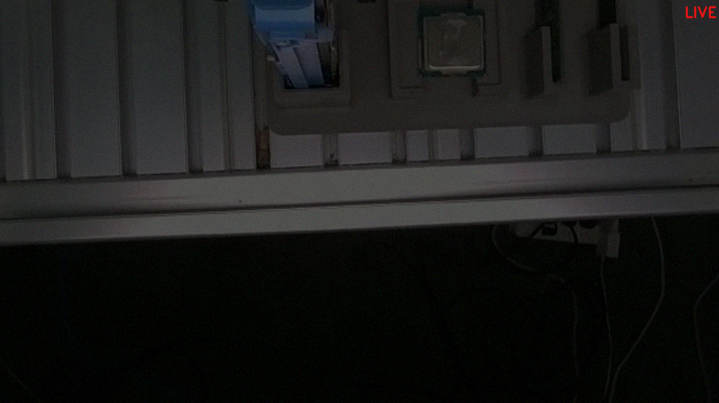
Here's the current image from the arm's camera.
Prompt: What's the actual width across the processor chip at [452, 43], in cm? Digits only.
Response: 3.5

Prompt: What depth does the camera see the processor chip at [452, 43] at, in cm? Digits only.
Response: 26.9

